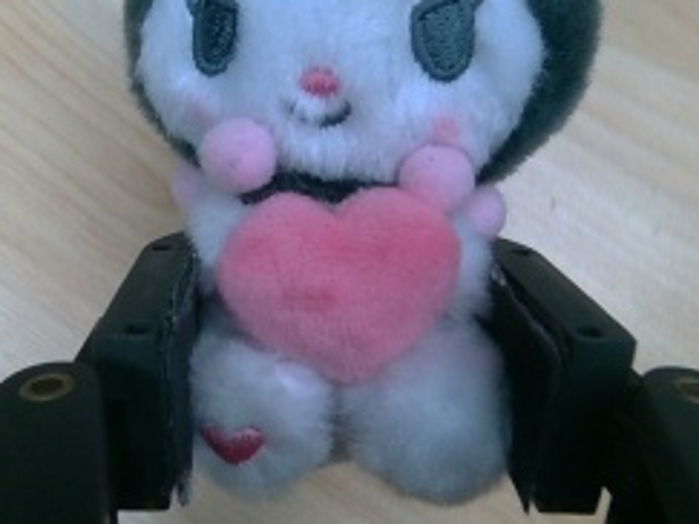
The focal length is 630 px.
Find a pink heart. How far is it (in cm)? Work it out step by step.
Position in the image: (337, 277)
Edges: (244, 223), (435, 319)
Apparent size = √((435 - 244)² + (319 - 223)²) = 214 px
Physical size ≈ 2.4 cm
Depth = focal length · physical size / apparent size = 630 · 2.4 / 214 = 7.1 cm
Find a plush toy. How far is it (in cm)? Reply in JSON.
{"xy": [363, 44], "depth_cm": 6.6}
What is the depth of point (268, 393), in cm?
7.3
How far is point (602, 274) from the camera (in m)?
0.182
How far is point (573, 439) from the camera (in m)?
0.073
